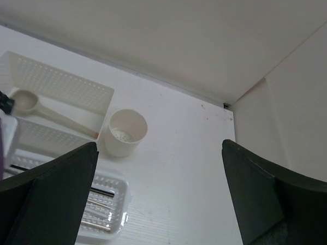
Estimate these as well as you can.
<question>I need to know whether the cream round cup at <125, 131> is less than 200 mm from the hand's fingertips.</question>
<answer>No</answer>
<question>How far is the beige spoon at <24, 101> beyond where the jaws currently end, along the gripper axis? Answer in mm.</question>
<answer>214 mm</answer>
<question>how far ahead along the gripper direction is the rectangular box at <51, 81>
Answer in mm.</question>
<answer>245 mm</answer>
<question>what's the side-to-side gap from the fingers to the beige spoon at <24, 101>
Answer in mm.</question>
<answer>Left 273 mm</answer>
